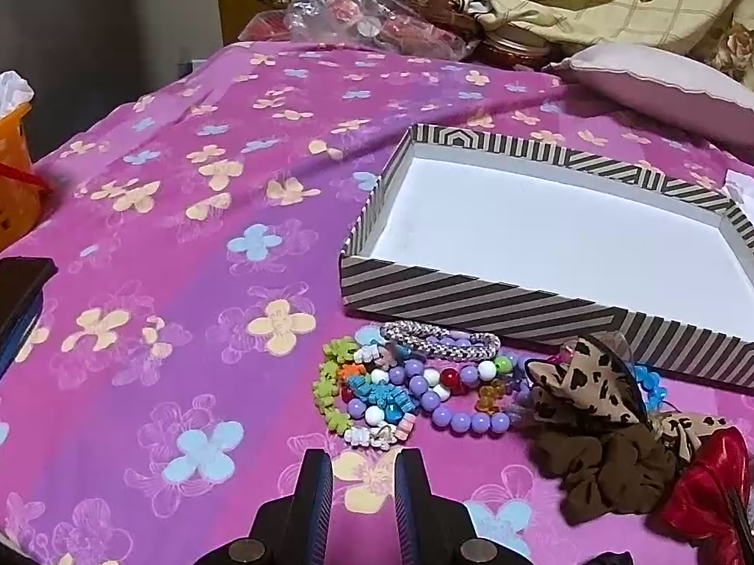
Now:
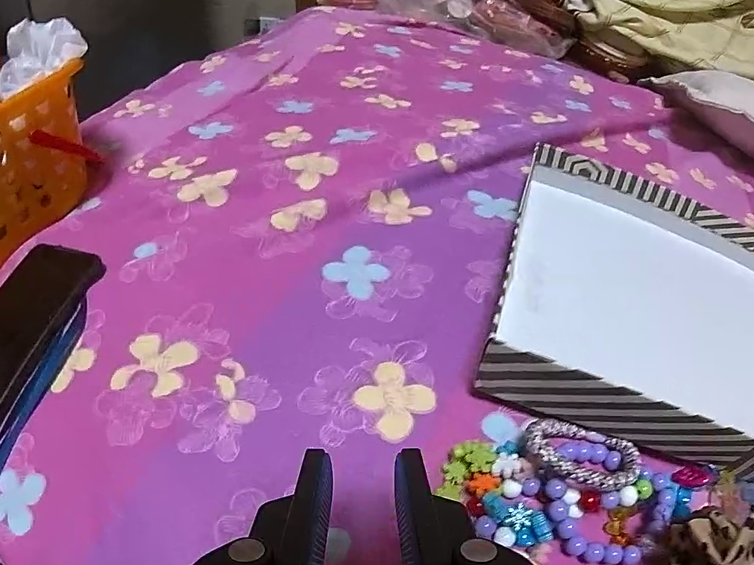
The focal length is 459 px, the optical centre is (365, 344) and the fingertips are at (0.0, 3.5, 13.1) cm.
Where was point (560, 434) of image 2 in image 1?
[424, 333]
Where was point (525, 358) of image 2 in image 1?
[374, 264]
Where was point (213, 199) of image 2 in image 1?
[142, 206]
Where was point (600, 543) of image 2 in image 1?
[466, 412]
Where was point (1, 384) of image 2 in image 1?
out of view
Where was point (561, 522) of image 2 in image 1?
[422, 395]
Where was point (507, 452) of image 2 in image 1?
[368, 344]
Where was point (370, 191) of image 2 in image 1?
[267, 182]
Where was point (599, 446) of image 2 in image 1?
[464, 340]
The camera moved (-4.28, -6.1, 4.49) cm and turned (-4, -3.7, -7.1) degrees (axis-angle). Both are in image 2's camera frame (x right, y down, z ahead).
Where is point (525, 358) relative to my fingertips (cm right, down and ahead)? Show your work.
Match in image 1: (374, 264)
Lens distortion: small
Without the rotation = (374, 264) rotated by (4, 3.7, 7.1) degrees = (416, 234)
Parallax in y = 234 - 358 = -124 px
Pixels from centre = 234 - 344 = -110 px
Depth = (focal length * move down - pixels from centre * move ahead) / parallax = (459 * (-6.1) - (-110) * 4.49) / (-124) = (-2799.9 - (-493.9)) / (-124) = -2306 / (-124) = 18.6 cm
Right of the camera ~ 6.8 cm
Down from the camera ~ 0.6 cm
Offset = (right, down, depth) - fingertips = (6.8, 0.6, 18.6) - (0.0, 3.5, 13.1) = (6.8, -2.9, 5.5) cm
Between the fingers? no
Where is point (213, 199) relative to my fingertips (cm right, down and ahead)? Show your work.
Match in image 1: (142, 206)
Lens distortion: too large to triangulate
Depth ~ 30.6 cm
Right of the camera ~ -10.9 cm
Down from the camera ~ -10.5 cm
Offset = (right, down, depth) - fingertips = (-10.9, -10.5, 30.6) - (0.0, 3.5, 13.1) = (-10.9, -14.0, 17.5) cm
Between the fingers? no
